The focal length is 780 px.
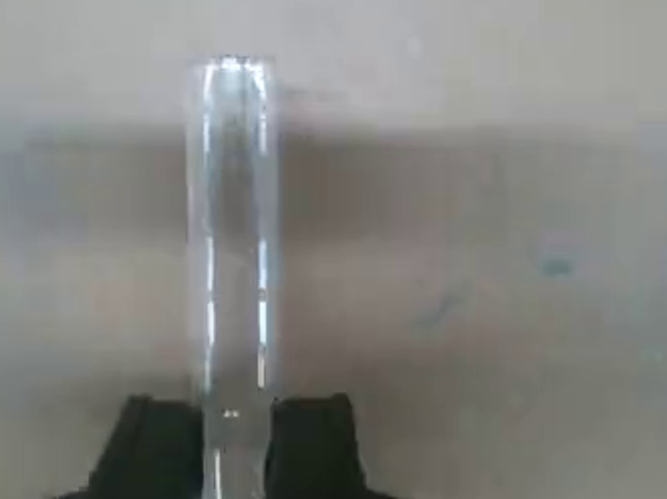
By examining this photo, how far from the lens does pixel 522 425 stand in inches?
8.64

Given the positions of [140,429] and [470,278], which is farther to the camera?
[470,278]

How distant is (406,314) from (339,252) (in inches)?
0.97

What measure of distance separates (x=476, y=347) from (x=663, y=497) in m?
0.069

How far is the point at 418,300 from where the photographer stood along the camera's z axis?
0.212 m

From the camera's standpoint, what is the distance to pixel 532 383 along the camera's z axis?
8.57 inches

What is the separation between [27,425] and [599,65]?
18.1 cm

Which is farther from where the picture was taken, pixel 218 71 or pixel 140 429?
pixel 218 71

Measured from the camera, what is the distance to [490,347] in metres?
0.215

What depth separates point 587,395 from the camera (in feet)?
0.719

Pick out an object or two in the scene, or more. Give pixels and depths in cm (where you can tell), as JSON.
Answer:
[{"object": "brown tabletop", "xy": [605, 5], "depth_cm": 20.1}, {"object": "thin clear glass-like thermometer", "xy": [234, 246]}]

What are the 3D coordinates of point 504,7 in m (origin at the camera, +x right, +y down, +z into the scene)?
(0.044, -0.063, 0.200)

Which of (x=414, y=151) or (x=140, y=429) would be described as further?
(x=414, y=151)

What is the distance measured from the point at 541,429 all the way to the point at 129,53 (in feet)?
0.491

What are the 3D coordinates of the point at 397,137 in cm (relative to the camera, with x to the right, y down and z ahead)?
(1.7, -2.9, 20.4)

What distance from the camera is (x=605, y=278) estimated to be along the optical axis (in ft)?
0.702

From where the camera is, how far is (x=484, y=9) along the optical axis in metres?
0.200

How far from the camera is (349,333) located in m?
0.212
